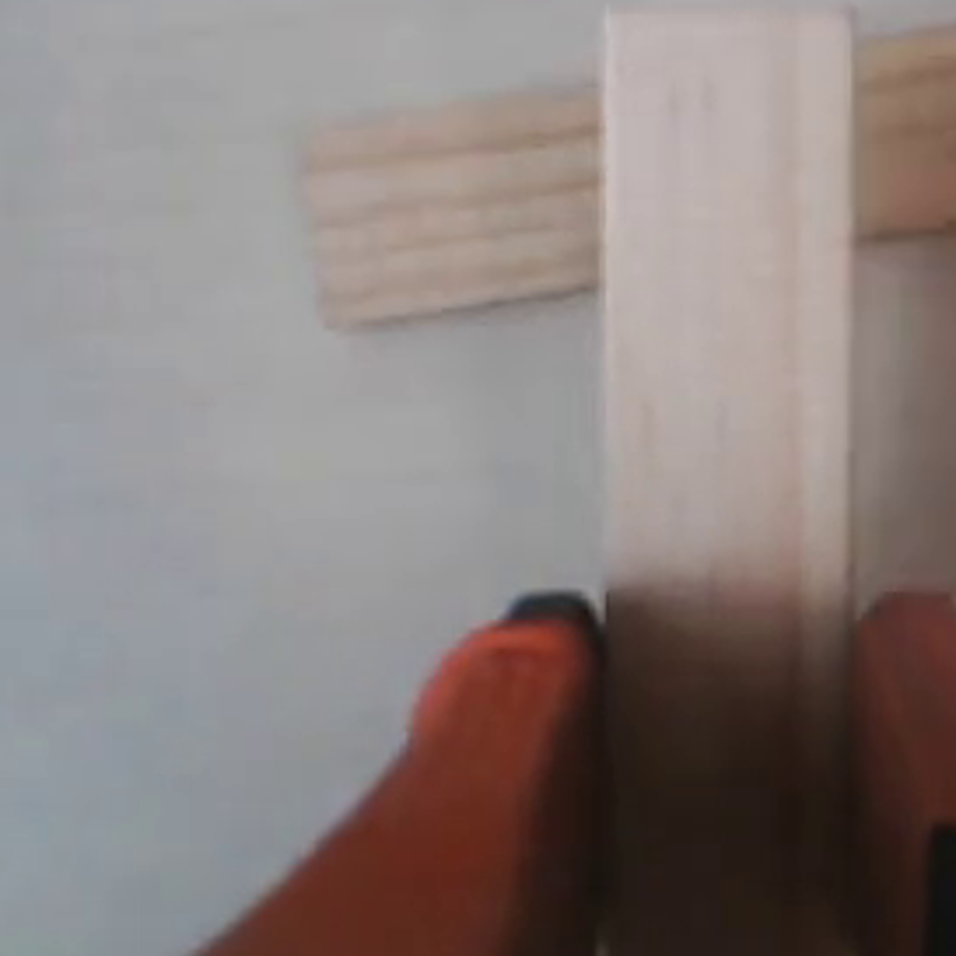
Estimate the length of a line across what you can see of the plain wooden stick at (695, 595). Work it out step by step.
Real size ≈ 1.5 cm
Endpoints: (608, 595), (850, 595)
Apparent size = 850 - 608 = 242 px
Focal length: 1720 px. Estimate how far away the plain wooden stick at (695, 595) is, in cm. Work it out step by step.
Distance = focal length · real size / apparent size = 1720 · 1.5 / 242 = 10.7 cm
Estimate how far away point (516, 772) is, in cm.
8.6
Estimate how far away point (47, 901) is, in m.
0.14
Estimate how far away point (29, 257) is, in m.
0.15
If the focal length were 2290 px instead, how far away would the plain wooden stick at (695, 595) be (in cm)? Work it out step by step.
Distance = focal length · real size / apparent size = 2290 · 1.5 / 242 = 14.2 cm
